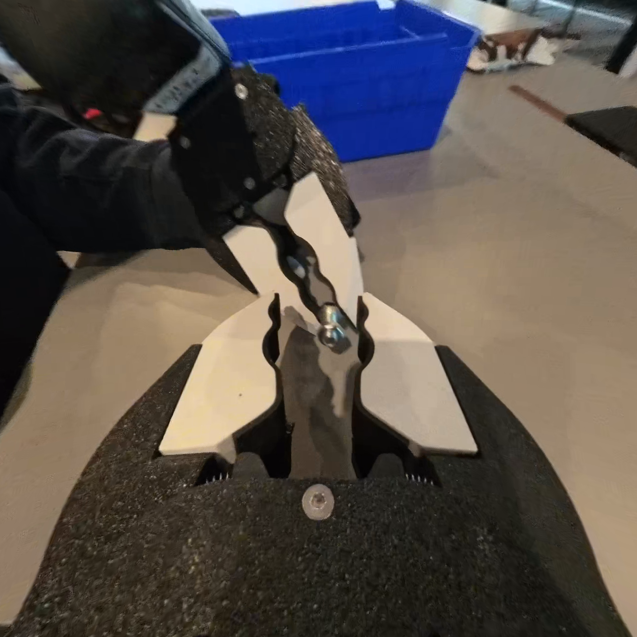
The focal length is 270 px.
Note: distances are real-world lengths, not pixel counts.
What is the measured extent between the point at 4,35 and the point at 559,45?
0.757 m

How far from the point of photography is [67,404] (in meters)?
0.177

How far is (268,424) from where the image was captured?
69 millimetres

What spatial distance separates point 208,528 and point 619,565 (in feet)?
0.616

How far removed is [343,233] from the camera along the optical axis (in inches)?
5.89

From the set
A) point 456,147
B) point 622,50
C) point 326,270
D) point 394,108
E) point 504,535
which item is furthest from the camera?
point 622,50

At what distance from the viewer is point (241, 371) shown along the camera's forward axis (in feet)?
0.267

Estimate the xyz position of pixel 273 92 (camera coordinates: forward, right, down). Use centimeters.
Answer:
(13.4, -2.2, -11.3)

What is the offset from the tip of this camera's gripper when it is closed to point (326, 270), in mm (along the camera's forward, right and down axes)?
(13, 5, -17)

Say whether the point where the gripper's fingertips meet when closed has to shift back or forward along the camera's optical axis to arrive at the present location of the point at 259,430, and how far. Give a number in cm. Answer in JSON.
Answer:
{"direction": "back", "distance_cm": 7.6}

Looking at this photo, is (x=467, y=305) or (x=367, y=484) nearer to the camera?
(x=367, y=484)

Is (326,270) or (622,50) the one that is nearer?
(326,270)

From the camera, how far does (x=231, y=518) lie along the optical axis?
4.6 centimetres

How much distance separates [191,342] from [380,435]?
0.171 meters

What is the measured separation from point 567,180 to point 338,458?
1.182 ft

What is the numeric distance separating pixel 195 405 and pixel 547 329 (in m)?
0.226

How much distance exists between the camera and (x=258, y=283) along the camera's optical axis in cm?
16.6

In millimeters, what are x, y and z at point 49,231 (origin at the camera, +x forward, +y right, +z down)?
(242, -243, -79)

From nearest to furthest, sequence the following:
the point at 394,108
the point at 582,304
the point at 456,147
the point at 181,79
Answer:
the point at 181,79
the point at 582,304
the point at 394,108
the point at 456,147

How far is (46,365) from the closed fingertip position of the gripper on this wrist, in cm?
20.9

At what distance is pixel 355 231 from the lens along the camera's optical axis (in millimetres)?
256

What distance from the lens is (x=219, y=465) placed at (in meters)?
0.062

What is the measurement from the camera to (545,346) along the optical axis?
0.180 m

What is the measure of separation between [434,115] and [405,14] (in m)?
0.182

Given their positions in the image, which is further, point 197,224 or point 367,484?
point 197,224

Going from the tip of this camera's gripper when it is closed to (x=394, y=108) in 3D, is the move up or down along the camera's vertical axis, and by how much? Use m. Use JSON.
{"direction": "up", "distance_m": 0.211}

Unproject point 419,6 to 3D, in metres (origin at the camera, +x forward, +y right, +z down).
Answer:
(0.319, 0.121, -0.373)
